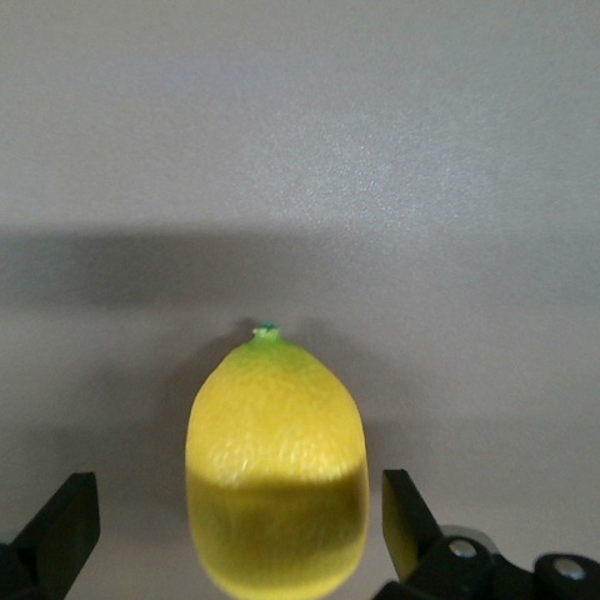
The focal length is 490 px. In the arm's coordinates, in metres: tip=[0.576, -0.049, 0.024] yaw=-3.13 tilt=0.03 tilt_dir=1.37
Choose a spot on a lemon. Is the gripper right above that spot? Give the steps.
Lemon: at (276, 455)
Spot straight below the gripper: (241, 478)
Offset right in the image ≈ 0.012 m
Offset up in the image ≈ 0.023 m
Image right, in the arm's axes = (cos(yaw), sin(yaw)) = (cos(-3.13), sin(-3.13)) = (-1.000, -0.012)
Image up, in the arm's axes = (-sin(yaw), cos(yaw)) = (0.012, -1.000)
Move = offset right × image right + offset up × image up = 0.012 × (-1.000, -0.012) + 0.023 × (0.012, -1.000) = (-0.012, -0.023) m
Target = tip + move = (0.576, -0.049) + (-0.012, -0.023) = (0.564, -0.072) m
Length of the move = √((-0.012)² + (-0.023)²) = 0.026 m
Lined up (within 0.02 m)? 0.026 ≥ 0.02, so no
